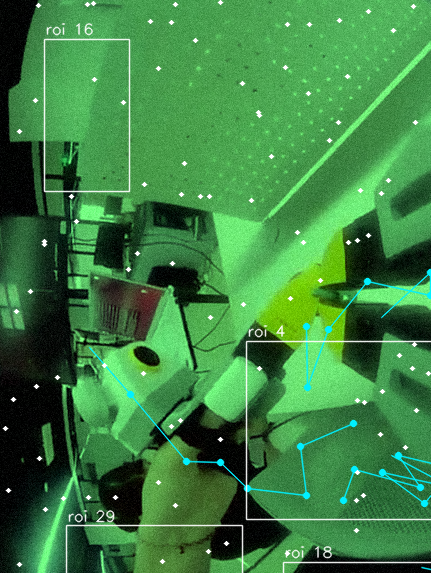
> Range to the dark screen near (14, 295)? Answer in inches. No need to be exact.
19 in
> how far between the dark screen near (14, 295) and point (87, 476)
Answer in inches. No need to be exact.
241 in
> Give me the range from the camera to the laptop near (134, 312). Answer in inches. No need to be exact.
29 in
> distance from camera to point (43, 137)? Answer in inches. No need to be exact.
72 in
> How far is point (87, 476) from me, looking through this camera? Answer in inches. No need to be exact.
148 in
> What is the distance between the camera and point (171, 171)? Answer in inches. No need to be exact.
14 in
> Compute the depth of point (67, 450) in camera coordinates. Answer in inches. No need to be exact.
151 in
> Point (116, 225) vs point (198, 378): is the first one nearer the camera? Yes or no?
No
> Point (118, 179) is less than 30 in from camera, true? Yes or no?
Yes
